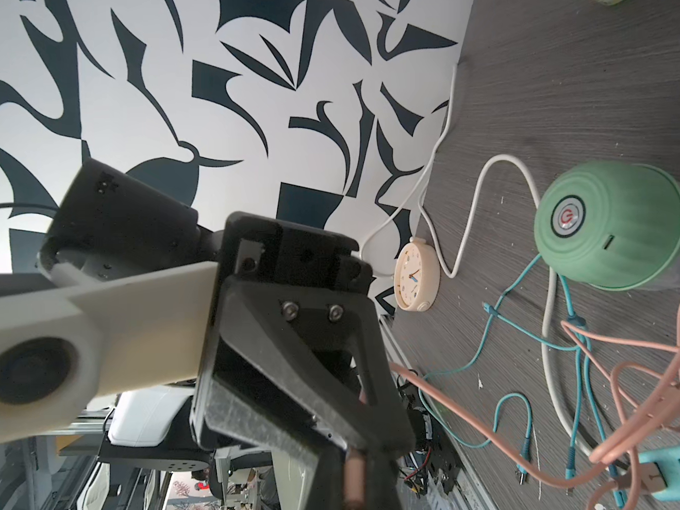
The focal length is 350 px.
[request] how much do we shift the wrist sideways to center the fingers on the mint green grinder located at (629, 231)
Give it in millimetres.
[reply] right 162 mm
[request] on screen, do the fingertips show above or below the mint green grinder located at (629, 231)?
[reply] below
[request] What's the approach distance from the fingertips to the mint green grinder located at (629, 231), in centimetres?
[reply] roughly 15 cm
